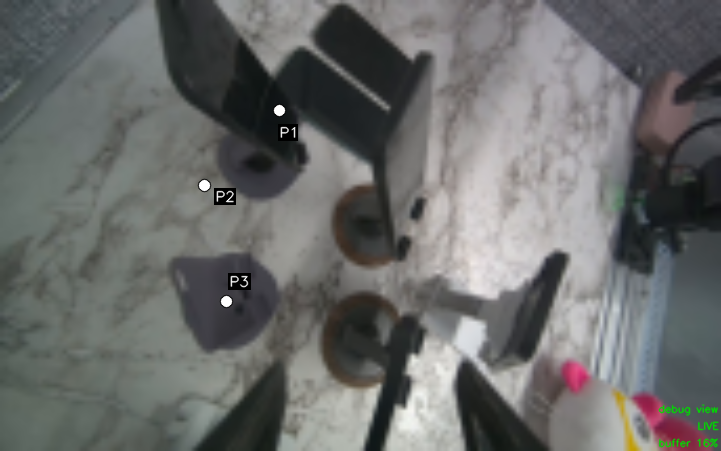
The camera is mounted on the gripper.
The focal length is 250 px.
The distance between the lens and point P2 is 26.2 centimetres.
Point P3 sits 18.7 centimetres from the camera.
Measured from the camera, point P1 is 21.4 centimetres away.
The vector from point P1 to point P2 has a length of 11.9 centimetres.
